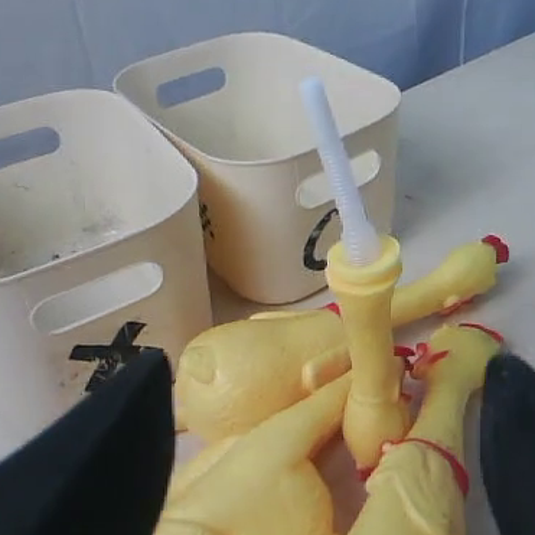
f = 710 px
Q: The yellow rubber chicken near (245, 522) is on the left or the right of the end effector?
A: left
Q: Homework: in the wrist camera image, how far above or below the gripper axis is the yellow rubber chicken near (245, 522)? In inches, please.
A: down: 7.5
Q: Along the gripper's forward direction, how far do the fingertips have left to the yellow rubber chicken near (245, 522)? In inches, please.
A: 6.7
